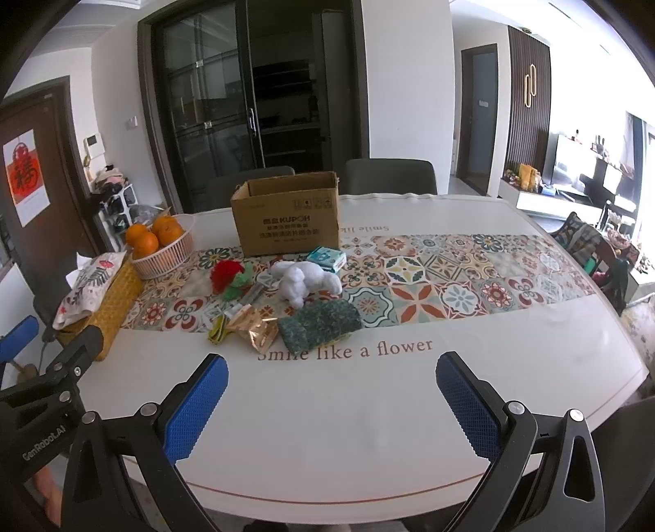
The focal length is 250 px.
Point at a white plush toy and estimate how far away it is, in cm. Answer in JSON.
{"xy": [303, 278], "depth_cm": 43.9}
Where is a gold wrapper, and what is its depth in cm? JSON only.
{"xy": [260, 331], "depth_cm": 38.9}
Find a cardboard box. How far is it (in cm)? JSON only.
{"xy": [290, 213], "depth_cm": 52.1}
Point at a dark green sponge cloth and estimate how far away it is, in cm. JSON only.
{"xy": [321, 322], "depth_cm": 39.5}
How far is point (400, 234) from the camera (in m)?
0.638
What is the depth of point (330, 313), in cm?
40.1
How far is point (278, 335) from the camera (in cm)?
40.9
